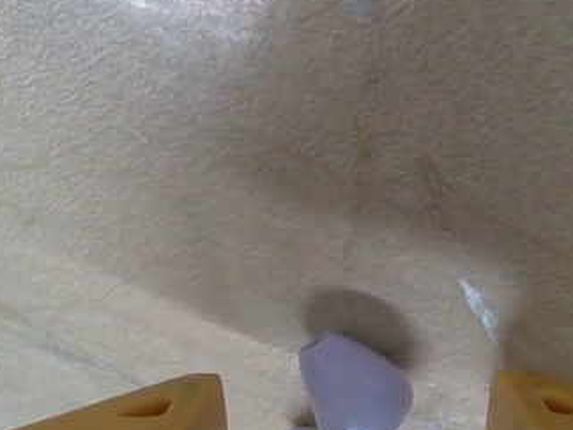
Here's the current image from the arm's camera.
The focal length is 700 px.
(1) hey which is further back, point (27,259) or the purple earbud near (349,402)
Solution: point (27,259)
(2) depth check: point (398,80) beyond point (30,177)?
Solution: no
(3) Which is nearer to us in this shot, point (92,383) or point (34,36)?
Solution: point (34,36)
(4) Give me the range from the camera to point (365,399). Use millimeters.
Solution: 92 millimetres
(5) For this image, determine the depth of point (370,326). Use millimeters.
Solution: 98 millimetres
